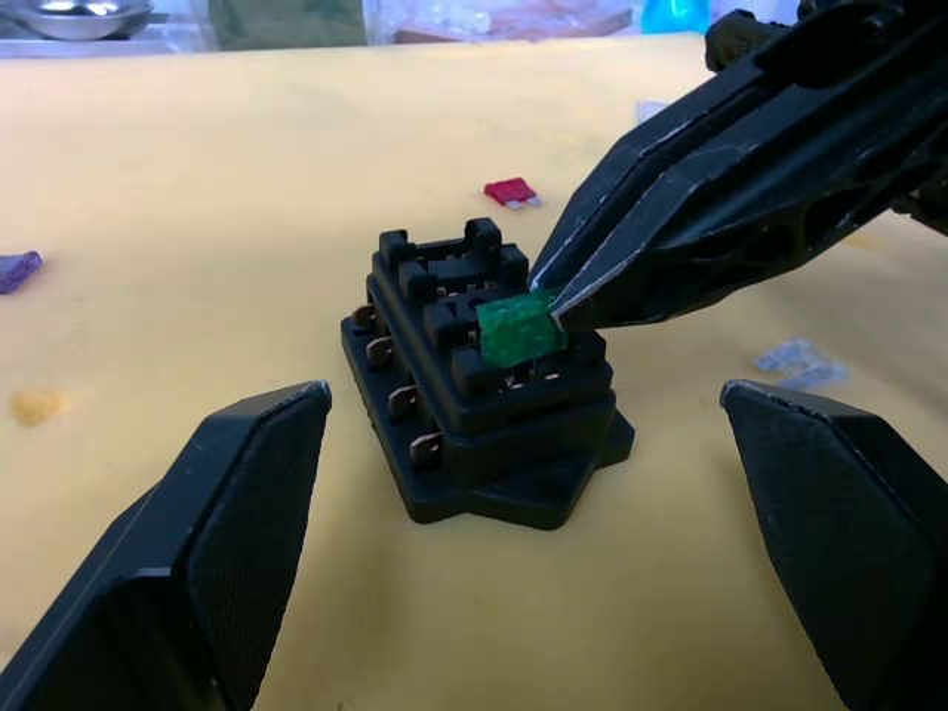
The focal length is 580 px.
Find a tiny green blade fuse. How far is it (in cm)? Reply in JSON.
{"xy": [519, 329], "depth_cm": 10.3}
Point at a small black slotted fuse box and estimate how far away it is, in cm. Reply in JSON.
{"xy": [498, 443], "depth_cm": 11.0}
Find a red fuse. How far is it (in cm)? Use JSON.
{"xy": [511, 193], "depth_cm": 23.8}
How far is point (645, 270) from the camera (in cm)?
8.9
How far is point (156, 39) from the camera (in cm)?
47.8
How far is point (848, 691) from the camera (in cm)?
6.9
